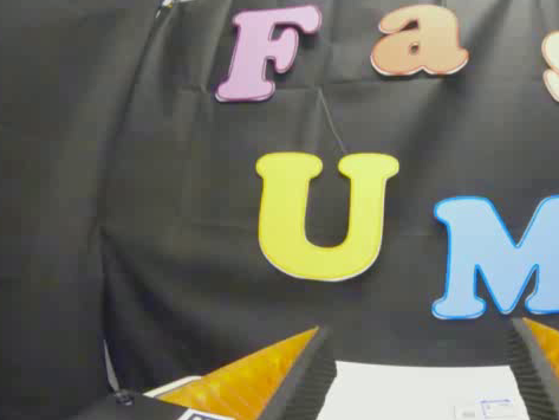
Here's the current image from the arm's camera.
Tell me the distance from the viewpoint to the surface at <517, 133>.
A. 0.72 m B. 0.39 m
=> A. 0.72 m
Tell me if the surface at <520, 26> is beyond 0.4 m from the camera.
A. No B. Yes
=> B. Yes
Tell me the distance from the camera to the surface at <539, 137>.
A. 0.44 m B. 0.70 m C. 1.10 m
=> B. 0.70 m
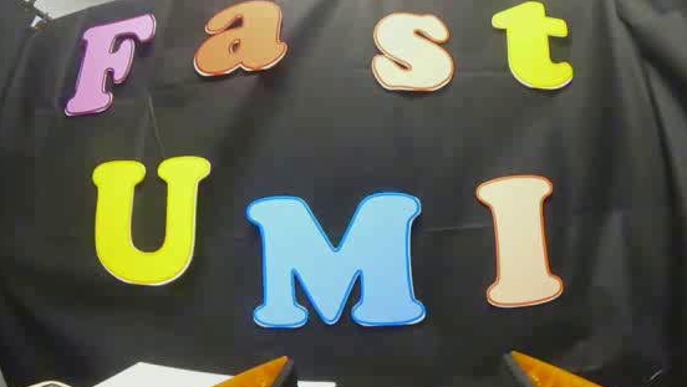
Tell me the distance from the viewpoint to the surface at <269, 273>.
A. 0.78 m B. 0.36 m
=> A. 0.78 m
Tell me if the surface at <641, 279> is beyond 0.31 m from the camera.
A. No B. Yes
=> B. Yes
Tell me the distance from the camera to the surface at <137, 133>.
A. 0.81 m B. 0.52 m C. 1.26 m
=> A. 0.81 m
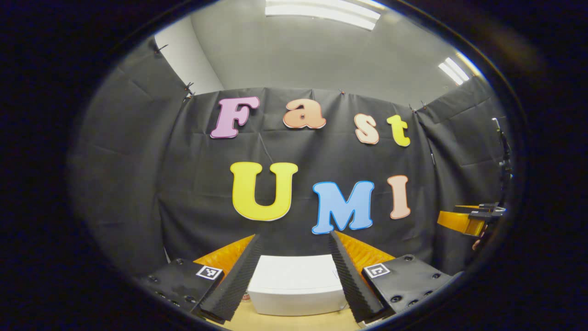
Tell me the distance from the viewpoint to the surface at <210, 146>.
A. 1.27 m B. 0.74 m
=> B. 0.74 m
Tell me if the surface at <364, 199> is beyond 0.4 m from the camera.
A. No B. Yes
=> B. Yes
Tell me the distance from the camera to the surface at <407, 168>.
A. 0.50 m B. 0.79 m C. 0.31 m
=> B. 0.79 m
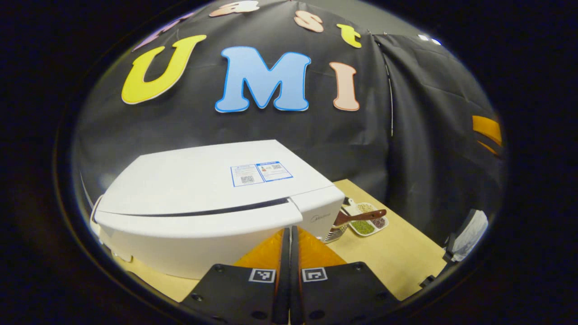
Tell me the distance from the viewpoint to the white microwave oven at pixel <212, 199>.
A. 0.16 m B. 0.07 m
=> A. 0.16 m
Tell me if the surface at <373, 74> is beyond 0.26 m from the camera.
A. Yes B. No
=> A. Yes
Tell me the distance from the camera to the surface at <250, 237>.
A. 0.13 m B. 0.07 m
=> A. 0.13 m
